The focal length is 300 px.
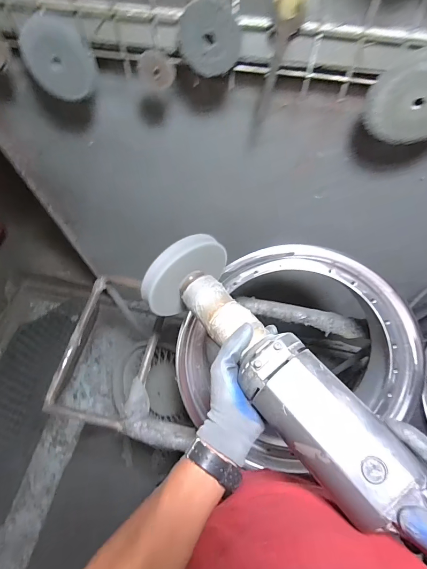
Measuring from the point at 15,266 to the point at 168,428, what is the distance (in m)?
1.246

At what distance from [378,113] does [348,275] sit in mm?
259

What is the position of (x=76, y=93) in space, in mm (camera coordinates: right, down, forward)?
(-229, -320, 506)

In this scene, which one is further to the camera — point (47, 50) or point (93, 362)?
point (93, 362)

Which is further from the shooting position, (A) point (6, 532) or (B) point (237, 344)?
(A) point (6, 532)

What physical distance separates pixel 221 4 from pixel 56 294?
1.389 metres

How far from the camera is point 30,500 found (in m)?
1.120

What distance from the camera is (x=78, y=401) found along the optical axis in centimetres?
127.0

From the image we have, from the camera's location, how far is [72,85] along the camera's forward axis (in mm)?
496

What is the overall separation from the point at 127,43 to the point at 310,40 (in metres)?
0.259

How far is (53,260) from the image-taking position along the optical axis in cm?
150.2

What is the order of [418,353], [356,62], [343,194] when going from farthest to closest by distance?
[343,194] → [418,353] → [356,62]

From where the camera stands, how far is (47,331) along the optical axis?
4.596 feet

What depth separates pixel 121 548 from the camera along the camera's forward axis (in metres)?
0.300

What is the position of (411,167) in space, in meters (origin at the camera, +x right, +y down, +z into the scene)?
(0.388, -0.229, 0.592)

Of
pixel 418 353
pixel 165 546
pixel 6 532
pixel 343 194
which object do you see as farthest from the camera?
pixel 6 532

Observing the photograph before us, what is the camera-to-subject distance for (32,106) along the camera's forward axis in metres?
0.605

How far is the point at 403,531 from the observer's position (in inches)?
10.18

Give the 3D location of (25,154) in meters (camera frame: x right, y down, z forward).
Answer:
(-0.442, -0.306, 0.711)

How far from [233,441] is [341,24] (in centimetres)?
52.9

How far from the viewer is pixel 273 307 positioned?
720 mm

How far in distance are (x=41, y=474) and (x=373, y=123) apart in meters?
1.499

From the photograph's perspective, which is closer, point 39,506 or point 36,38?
point 36,38
